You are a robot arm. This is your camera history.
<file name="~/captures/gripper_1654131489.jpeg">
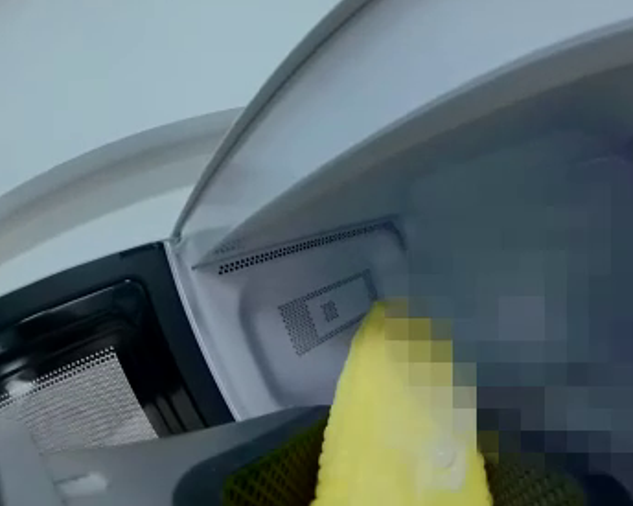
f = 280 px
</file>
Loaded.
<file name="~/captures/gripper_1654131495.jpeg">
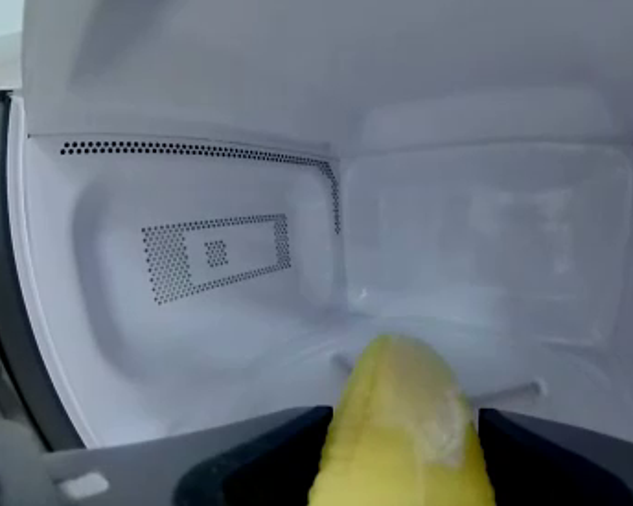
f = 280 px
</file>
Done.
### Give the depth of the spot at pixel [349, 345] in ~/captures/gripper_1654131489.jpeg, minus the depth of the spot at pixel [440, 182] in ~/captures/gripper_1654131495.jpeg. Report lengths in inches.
2.9

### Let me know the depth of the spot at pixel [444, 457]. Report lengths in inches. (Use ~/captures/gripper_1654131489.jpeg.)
2.5

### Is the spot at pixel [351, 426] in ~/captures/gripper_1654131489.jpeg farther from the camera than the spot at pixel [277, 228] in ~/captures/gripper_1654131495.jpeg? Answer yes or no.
No

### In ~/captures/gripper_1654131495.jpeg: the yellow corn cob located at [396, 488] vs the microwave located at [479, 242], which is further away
microwave

